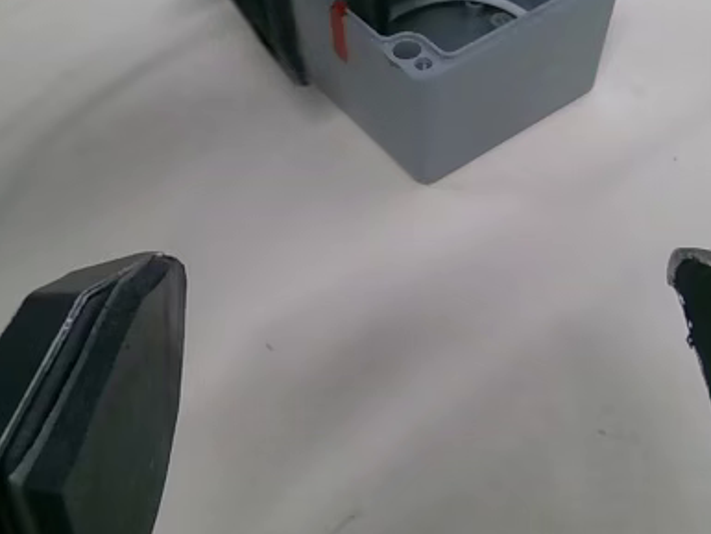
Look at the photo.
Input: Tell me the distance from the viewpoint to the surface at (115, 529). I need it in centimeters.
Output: 6.8 cm
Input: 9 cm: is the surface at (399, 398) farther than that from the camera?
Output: yes
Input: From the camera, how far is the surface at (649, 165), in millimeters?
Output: 194 mm
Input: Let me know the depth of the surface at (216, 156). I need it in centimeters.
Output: 20.7 cm
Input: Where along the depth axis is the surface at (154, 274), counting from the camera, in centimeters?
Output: 8.4 cm
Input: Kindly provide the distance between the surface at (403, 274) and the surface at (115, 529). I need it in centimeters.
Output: 11.7 cm
